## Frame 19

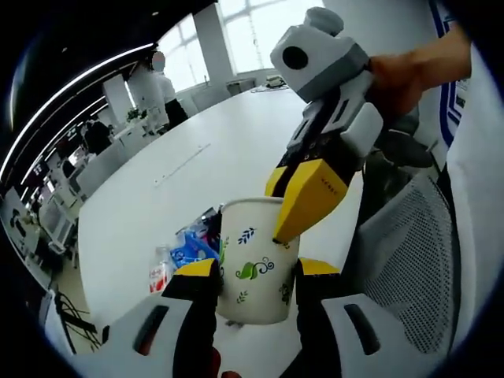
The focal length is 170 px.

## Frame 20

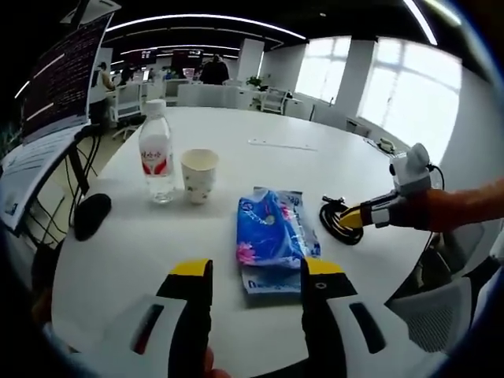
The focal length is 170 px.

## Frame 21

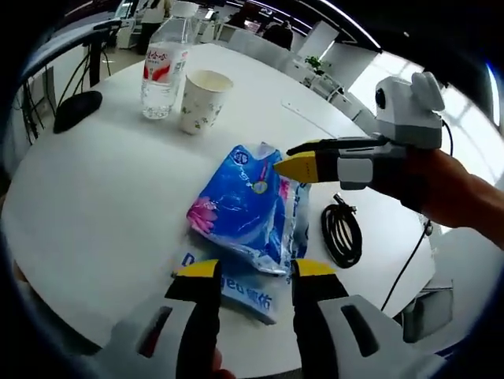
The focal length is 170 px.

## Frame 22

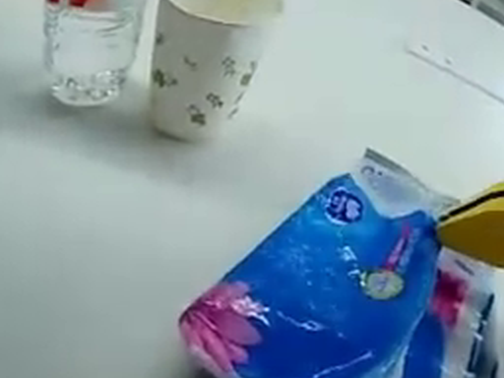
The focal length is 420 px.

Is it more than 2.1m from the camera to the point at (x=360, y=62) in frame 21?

Yes

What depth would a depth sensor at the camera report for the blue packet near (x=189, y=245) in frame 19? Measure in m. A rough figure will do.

0.26m

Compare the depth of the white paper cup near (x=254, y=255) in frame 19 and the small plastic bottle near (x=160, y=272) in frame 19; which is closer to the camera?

The white paper cup

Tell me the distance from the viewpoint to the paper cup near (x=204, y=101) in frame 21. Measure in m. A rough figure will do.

0.17m

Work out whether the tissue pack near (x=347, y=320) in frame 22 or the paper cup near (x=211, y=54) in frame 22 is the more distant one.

The paper cup

